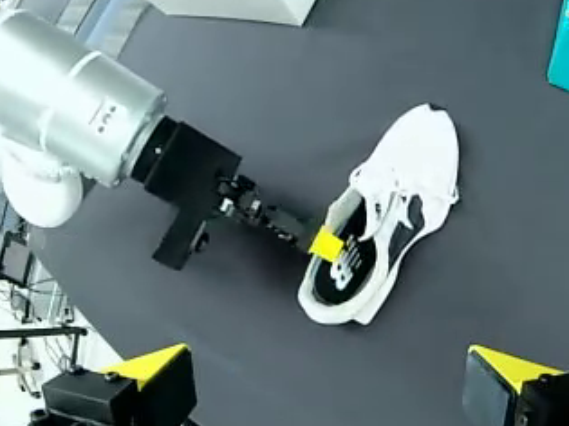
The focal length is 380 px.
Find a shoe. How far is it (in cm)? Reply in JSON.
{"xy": [398, 199], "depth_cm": 40.4}
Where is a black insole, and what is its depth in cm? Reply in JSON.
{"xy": [342, 277], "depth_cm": 43.4}
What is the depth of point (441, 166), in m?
0.43
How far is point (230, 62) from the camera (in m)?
0.62
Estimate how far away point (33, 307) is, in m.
1.49
